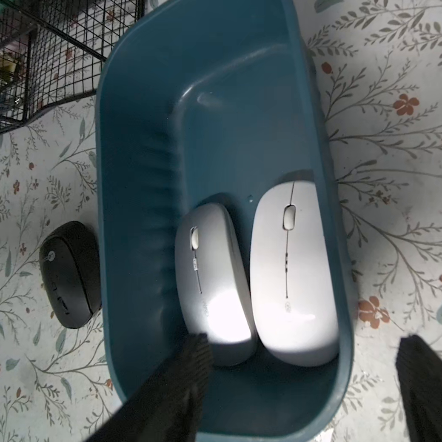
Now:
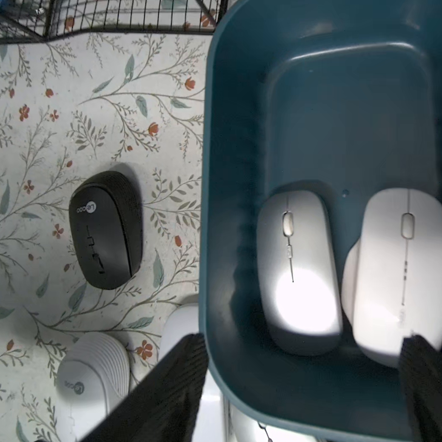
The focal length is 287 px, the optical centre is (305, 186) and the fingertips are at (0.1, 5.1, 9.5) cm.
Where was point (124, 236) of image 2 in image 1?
[80, 277]
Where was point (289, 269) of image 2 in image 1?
[197, 281]
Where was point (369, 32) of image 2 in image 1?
[243, 44]
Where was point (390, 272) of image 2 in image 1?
[274, 266]
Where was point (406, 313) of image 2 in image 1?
[291, 306]
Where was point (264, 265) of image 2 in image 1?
[180, 281]
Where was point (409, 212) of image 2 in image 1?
[291, 204]
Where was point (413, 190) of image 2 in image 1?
[297, 181]
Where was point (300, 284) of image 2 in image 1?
[207, 294]
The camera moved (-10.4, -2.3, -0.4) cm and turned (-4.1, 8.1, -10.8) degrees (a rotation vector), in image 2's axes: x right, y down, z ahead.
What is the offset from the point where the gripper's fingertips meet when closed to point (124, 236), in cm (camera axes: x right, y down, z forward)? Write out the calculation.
Match in image 1: (80, 277)
Lens distortion: small
With the camera's turn undone = (80, 277) rotated by (4.1, -8.1, 10.8) degrees = (-3, 213)
Shift in x = -3 - 124 = -127 px
Pixels from centre = -3 - 305 = -308 px
Depth = (focal length * move right - pixels from centre * move ahead) / shift = (287 * (-10.4) - (-308) * (-0.4)) / (-127) = (-2984.8 - 123.2) / (-127) = -3108 / (-127) = 24.5 cm
Right of the camera ~ -15.5 cm
Down from the camera ~ 4.0 cm
From the fingertips = (right, down, depth) - fingertips = (-15.5, 4.0, 24.5) - (0.1, 5.1, 9.5) = (-15.6, -1.1, 15.0) cm
Between the fingers? no
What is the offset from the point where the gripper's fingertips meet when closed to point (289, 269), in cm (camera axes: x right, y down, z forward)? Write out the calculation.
Match in image 1: (197, 281)
Lens distortion: small
With the camera's turn undone = (197, 281) rotated by (4.1, -8.1, 10.8) degrees = (135, 238)
Shift in x = 135 - 289 = -154 px
Pixels from centre = 135 - 305 = -170 px
Depth = (focal length * move right - pixels from centre * move ahead) / shift = (287 * (-10.4) - (-170) * (-0.4)) / (-154) = (-2984.8 - 68) / (-154) = -3052.8 / (-154) = 19.8 cm
Right of the camera ~ -1.1 cm
Down from the camera ~ 5.3 cm
From the fingertips = (right, down, depth) - fingertips = (-1.1, 5.3, 19.8) - (0.1, 5.1, 9.5) = (-1.2, 0.2, 10.3) cm
Between the fingers? no
